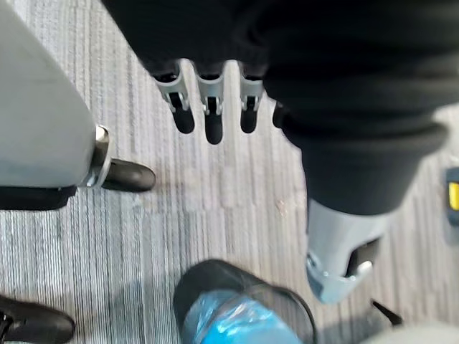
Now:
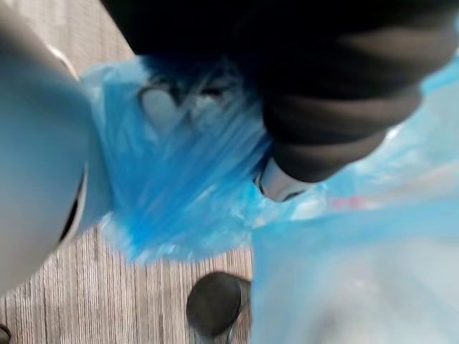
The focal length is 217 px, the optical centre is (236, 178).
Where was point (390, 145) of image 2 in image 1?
out of view
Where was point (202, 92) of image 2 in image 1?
out of view
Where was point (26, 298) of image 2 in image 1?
out of view
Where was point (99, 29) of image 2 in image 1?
out of view
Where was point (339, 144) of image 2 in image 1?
on the gripper
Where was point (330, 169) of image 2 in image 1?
on the gripper
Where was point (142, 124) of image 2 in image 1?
out of view
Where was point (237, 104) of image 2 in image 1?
out of view
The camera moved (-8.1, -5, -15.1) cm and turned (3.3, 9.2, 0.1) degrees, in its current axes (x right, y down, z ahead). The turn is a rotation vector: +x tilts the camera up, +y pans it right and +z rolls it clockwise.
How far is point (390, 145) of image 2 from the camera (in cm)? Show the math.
In image 1: out of view, so can't triangulate
Depth by eye ≈ 12.9 cm
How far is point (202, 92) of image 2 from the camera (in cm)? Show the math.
In image 1: out of view, so can't triangulate
Depth by eye ≈ 9.0 cm
